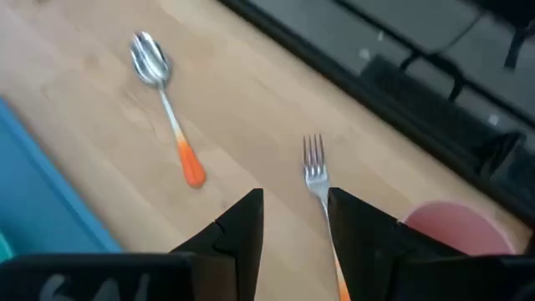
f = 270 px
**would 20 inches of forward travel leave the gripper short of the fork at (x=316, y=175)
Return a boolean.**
false

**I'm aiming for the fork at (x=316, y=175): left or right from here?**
Easy: right.

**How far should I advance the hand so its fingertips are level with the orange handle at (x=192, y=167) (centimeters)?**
About 17.5 centimeters along the axis.

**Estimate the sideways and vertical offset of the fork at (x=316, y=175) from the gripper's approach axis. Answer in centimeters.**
Aligning the claw with the fork at (x=316, y=175) in the gripper frame takes 4.1 centimeters to the right and 7.5 centimeters down.

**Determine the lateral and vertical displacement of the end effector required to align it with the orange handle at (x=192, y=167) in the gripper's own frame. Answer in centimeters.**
Go 9.5 centimeters to the left and 6.5 centimeters down.

